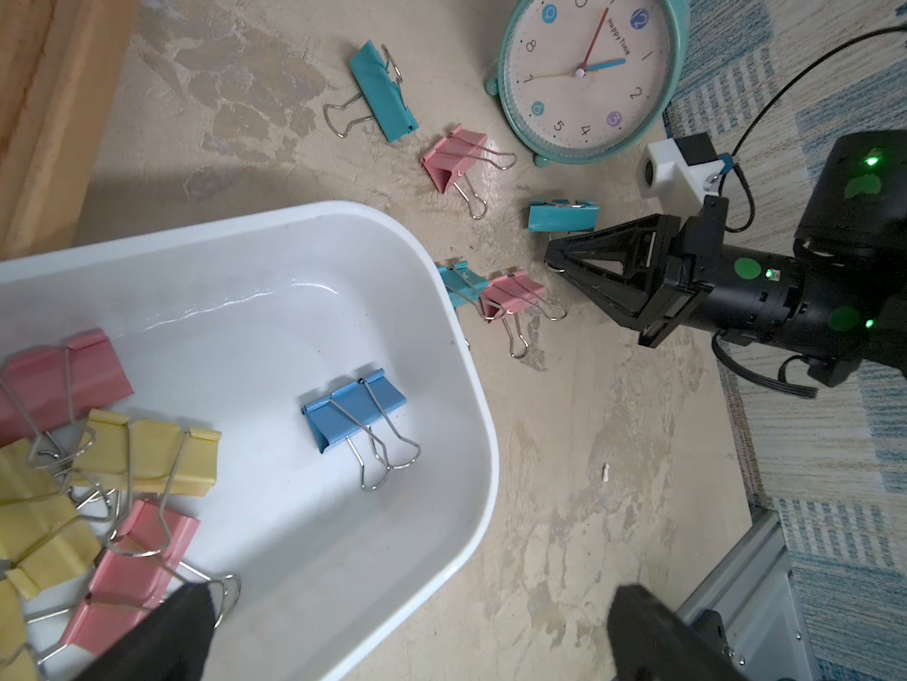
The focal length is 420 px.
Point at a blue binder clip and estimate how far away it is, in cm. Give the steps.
Location: (371, 69)
Opposite edges: (323, 110), (400, 85)
Span in the image = sqrt((400 - 323)**2 + (110 - 85)**2) = 81 px
Physical span ~ 5.1 cm
Depth = focal length * physical span / span in the image = 420 * 5.1 / 81 = 26.4 cm
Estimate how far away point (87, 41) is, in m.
0.140
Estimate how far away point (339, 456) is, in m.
0.231
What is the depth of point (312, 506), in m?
0.219
